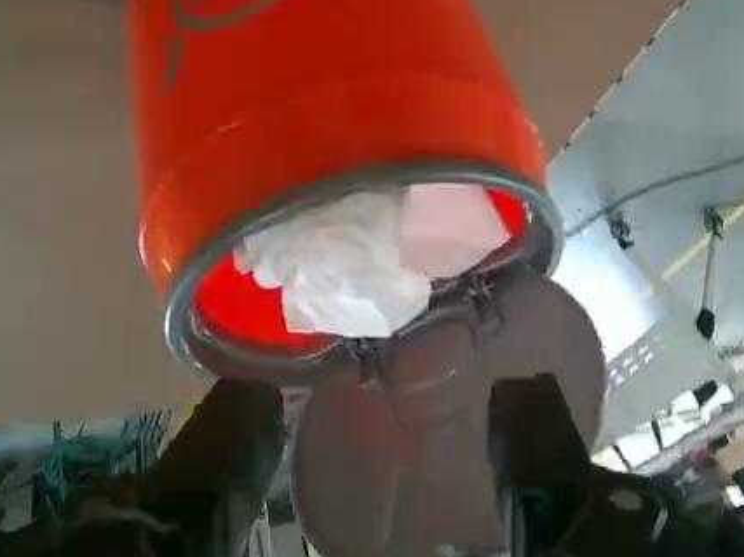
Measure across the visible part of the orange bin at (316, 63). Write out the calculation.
Physical span ~ 15.6 cm
Opposite edges: (140, 173), (475, 9)
Span in pixels = sqrt((475 - 140)**2 + (173 - 9)**2) = 373 px
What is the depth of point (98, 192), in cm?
46.8
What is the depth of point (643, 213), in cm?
230.5
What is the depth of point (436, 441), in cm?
27.4
